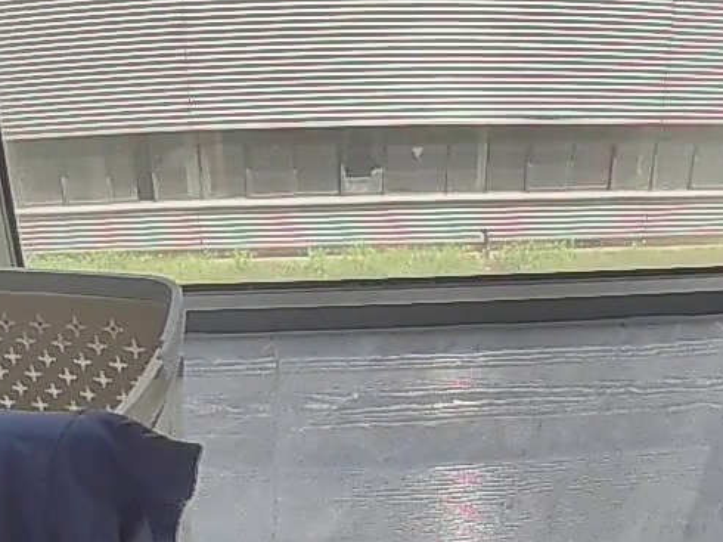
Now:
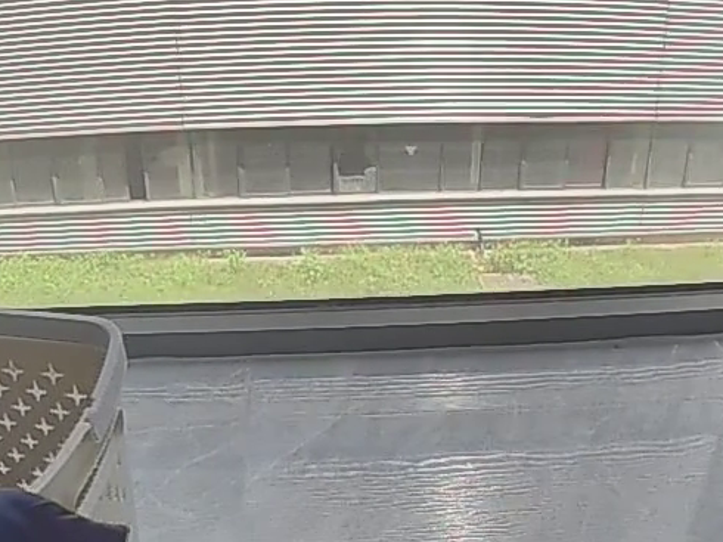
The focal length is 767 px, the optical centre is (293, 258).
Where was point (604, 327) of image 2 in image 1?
[610, 307]
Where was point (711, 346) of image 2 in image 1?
[713, 325]
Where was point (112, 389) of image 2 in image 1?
[177, 335]
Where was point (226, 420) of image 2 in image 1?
[257, 389]
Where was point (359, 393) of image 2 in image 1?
[381, 366]
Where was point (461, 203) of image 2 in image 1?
[475, 188]
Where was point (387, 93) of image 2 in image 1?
[407, 85]
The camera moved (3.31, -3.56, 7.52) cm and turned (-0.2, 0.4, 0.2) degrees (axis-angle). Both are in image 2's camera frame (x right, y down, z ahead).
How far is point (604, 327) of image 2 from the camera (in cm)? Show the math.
Same point in image 1: (610, 307)
Lens distortion: too large to triangulate
Depth by eye ≈ 126.0 cm
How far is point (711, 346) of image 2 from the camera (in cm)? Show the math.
Same point in image 1: (713, 325)
Lens distortion: too large to triangulate
Depth by eye ≈ 122.3 cm
